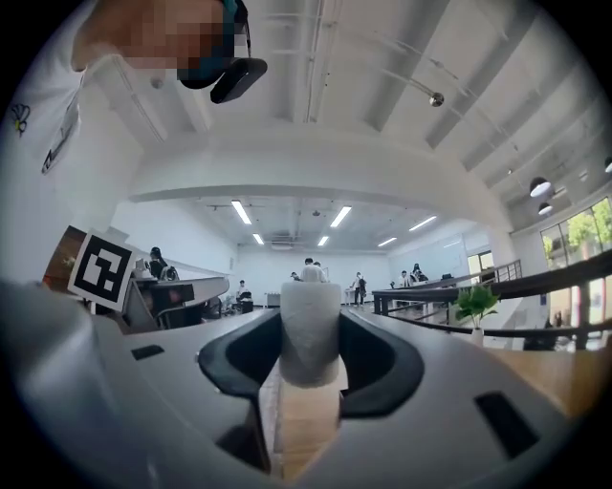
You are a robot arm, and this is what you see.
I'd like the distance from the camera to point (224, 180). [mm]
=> 1434 millimetres
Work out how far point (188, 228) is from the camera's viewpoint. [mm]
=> 3105 millimetres
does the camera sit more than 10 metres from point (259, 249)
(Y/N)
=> N
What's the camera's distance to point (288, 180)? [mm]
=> 1528 millimetres
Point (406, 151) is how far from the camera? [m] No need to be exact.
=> 2.05 metres
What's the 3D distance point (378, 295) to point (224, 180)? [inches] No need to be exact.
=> 81 inches
